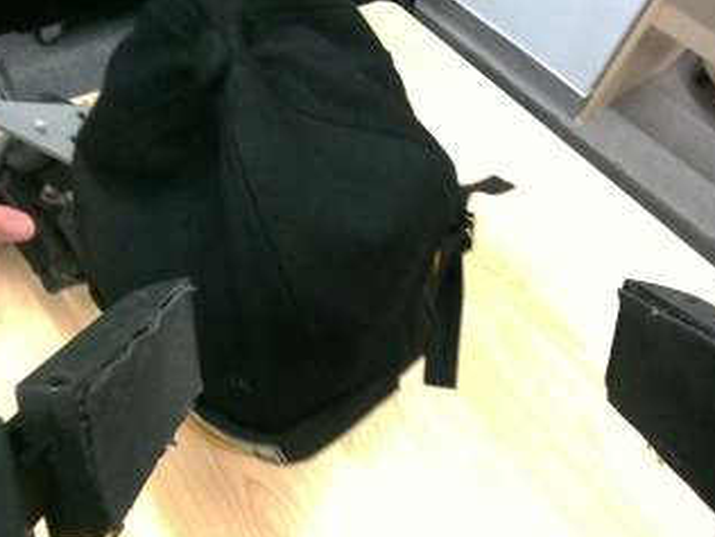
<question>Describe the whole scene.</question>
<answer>A black fabric cap sits on a light wood-grain table, with a loose strap sticking out at its side. Two dark gripper jaws reach in from the lower left and the right, and a fingertip shows at the left edge next to some dark and grey hardware. Behind the table are grey flooring and part of a pale piece of furniture.</answer>
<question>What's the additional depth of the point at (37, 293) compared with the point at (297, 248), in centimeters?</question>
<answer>23.5 centimeters</answer>
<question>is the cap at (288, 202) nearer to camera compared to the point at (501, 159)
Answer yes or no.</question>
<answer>yes</answer>
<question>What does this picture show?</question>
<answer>A black cap lies on a light wooden table between the two dark jaws of a gripper.</answer>
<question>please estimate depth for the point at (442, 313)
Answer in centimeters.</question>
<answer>24.2 centimeters</answer>
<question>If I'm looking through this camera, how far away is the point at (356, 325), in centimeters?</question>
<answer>16.2 centimeters</answer>
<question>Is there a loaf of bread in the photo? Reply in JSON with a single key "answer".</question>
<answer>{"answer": "no"}</answer>
